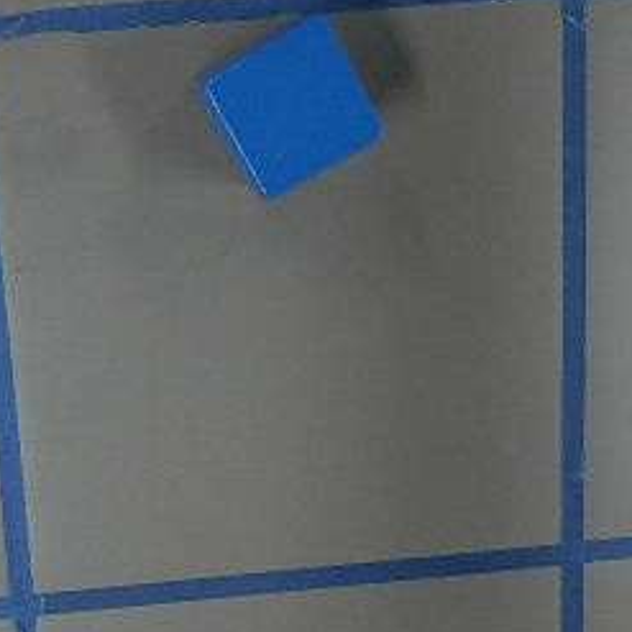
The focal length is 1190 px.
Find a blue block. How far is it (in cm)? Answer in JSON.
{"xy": [292, 111], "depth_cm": 42.1}
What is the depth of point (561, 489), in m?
0.511
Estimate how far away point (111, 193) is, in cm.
47.3
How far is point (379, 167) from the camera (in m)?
0.477
